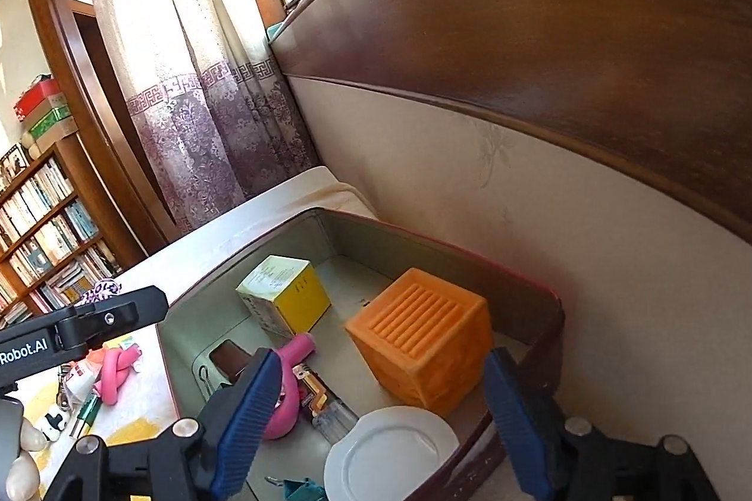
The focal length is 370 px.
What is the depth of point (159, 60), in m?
0.704
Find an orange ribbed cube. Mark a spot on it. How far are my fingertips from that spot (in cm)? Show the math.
Where the fingertips would meet: pixel (381, 360), depth: about 12.9 cm
Orange ribbed cube: pixel (423, 338), depth: about 16.8 cm
Forward = object depth - fingertip depth = 16.8 - 12.9 = 3.9 cm
Right of the fingertips: about 2.0 cm
Down from the fingertips: about 0.0 cm
Straight-line distance = sqrt(forward^2 + right^2 + down^2) = sqrt(3.9^2 + 2.0^2 + 0.0^2) = 4.4 cm
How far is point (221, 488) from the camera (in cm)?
6.2
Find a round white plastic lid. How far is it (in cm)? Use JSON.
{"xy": [388, 463], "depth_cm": 15.7}
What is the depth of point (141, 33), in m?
0.657
